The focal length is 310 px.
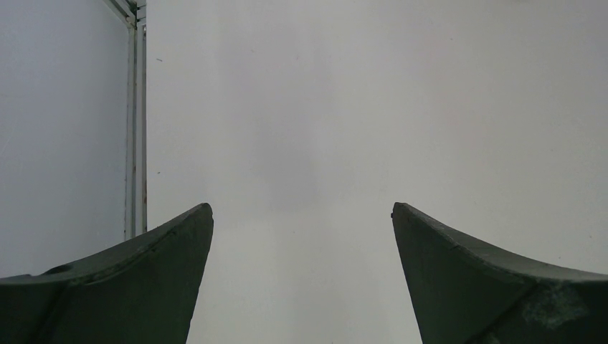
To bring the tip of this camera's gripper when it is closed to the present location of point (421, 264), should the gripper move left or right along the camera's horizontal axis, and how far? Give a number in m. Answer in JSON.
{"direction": "right", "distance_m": 0.045}

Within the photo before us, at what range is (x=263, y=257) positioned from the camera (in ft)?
1.17

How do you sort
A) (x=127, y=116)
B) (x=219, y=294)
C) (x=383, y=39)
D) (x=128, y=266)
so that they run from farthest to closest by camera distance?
(x=127, y=116) → (x=383, y=39) → (x=219, y=294) → (x=128, y=266)

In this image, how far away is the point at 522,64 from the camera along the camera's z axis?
0.38m

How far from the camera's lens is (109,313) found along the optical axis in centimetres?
7.0

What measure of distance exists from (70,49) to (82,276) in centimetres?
49.8

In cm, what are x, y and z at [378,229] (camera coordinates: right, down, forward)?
(7.9, 6.1, 34.4)

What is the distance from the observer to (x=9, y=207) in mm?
303

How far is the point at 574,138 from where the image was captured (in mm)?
337

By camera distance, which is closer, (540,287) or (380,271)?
(540,287)

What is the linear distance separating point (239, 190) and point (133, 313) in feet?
1.02

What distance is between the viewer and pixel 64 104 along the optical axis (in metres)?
0.39

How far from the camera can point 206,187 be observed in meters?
0.40

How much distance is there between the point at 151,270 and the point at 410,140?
0.33 m

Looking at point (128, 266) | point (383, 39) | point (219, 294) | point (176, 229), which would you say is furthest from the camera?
point (383, 39)

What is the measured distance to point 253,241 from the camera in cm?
36.5

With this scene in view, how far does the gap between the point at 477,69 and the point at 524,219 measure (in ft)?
0.62

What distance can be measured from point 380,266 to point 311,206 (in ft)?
0.33

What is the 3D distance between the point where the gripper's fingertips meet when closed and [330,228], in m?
0.21

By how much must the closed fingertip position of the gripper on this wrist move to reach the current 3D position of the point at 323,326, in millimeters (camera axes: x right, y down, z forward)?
(20, 142, 174)

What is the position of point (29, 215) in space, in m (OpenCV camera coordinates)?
(-0.289, 0.042, 0.320)

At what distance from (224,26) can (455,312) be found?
50.7 cm

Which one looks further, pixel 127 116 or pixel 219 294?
pixel 127 116

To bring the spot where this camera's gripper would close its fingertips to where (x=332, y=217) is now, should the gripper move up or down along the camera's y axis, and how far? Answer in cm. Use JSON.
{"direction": "down", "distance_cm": 3.2}

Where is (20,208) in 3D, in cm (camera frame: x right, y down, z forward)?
(-29.1, 3.5, 31.1)

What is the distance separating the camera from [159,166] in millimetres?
420

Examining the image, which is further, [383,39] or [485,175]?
[383,39]
